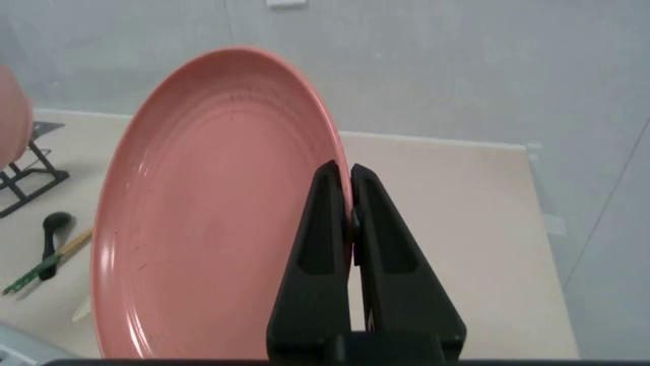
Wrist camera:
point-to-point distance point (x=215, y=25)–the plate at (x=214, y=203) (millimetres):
684
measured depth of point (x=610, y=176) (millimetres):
595
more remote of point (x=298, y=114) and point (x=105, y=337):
point (x=105, y=337)
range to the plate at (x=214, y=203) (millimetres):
167
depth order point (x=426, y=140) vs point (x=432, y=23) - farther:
point (x=426, y=140)
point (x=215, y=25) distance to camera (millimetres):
721
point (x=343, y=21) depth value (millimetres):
610
